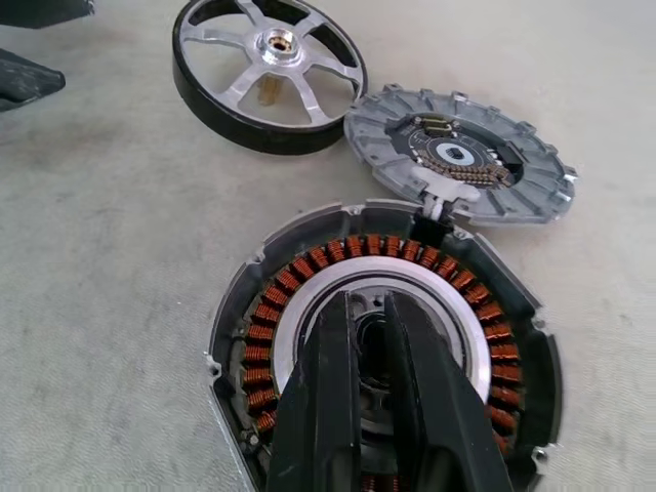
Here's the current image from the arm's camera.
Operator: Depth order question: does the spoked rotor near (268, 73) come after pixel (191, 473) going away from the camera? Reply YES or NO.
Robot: YES
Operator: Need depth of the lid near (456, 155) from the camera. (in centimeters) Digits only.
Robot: 15.8
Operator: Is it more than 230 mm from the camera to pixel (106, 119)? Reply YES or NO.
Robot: NO
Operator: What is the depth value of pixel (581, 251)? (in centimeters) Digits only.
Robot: 15.6
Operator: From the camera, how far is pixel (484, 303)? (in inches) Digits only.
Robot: 4.4
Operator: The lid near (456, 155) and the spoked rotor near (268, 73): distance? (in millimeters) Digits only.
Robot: 81
